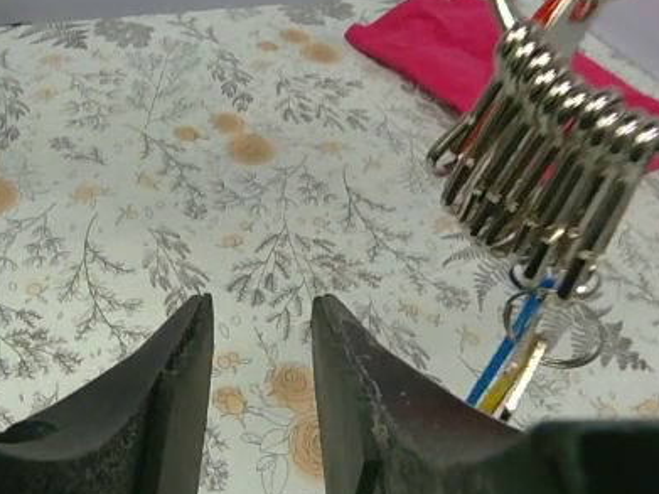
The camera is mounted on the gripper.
estimated depth of the spot at pixel (149, 312) (cm): 40.1
Euclidean distance the spot at pixel (474, 71) to the spot at pixel (206, 127) (cm): 26.5
measured distance the spot at pixel (149, 312) to the spot at pixel (19, 85) (cm): 28.1
sensor-to-spot at pixel (373, 90) distance (cm): 62.7
the spot at pixel (479, 203) camera range (cm): 12.5
deeper of the spot at pixel (206, 127) and the spot at pixel (253, 410): spot at pixel (206, 127)
measured depth of the spot at pixel (474, 71) (cm): 63.6
